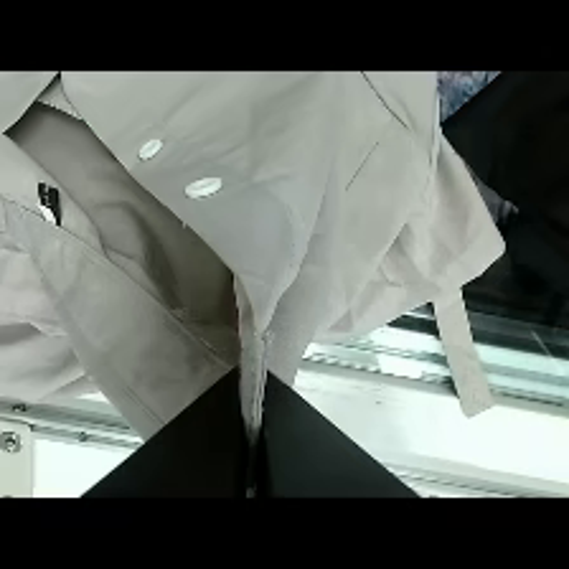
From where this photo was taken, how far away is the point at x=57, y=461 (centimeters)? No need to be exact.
50
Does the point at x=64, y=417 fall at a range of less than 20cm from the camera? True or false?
False
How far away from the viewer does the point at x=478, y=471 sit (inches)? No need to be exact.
19
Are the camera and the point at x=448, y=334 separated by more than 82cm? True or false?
False
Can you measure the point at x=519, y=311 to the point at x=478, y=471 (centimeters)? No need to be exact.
14
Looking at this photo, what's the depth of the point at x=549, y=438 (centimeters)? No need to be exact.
46
